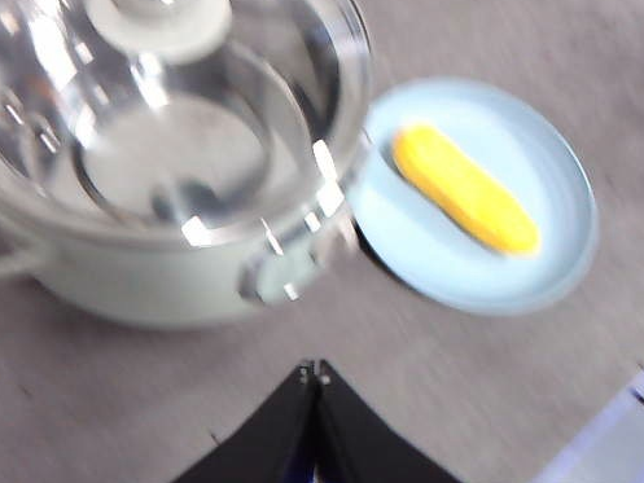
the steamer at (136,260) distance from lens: 12 inches
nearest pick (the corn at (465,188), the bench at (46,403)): the bench
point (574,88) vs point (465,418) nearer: point (465,418)
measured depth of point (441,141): 19 inches
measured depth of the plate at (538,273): 18 inches
